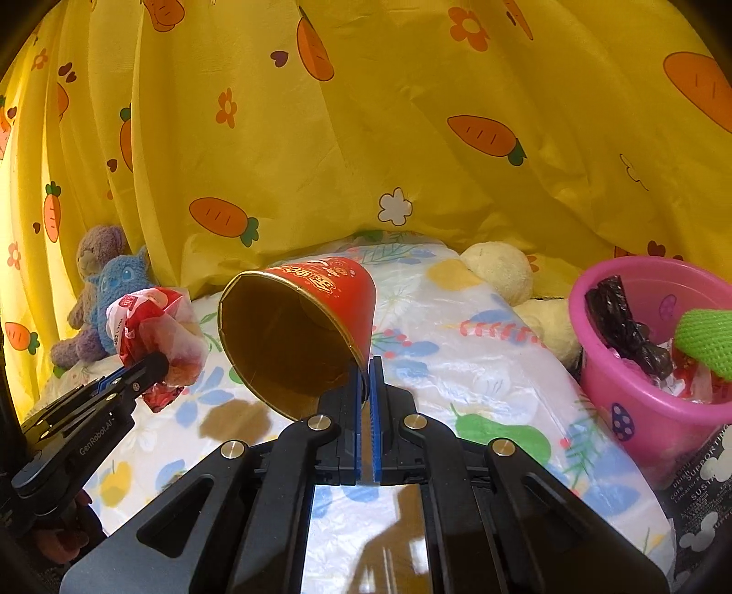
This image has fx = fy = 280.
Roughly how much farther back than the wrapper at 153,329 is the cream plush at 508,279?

approximately 24.1 centimetres

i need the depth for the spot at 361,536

approximately 13.7 centimetres

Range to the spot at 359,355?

approximately 10.6 centimetres

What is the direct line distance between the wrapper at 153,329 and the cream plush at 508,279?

approximately 43.2 centimetres

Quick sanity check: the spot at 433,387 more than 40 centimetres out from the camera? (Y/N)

N

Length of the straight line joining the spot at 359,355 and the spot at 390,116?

approximately 47.1 centimetres

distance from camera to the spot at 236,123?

approximately 40.1 centimetres

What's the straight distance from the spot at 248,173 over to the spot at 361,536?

approximately 54.2 centimetres

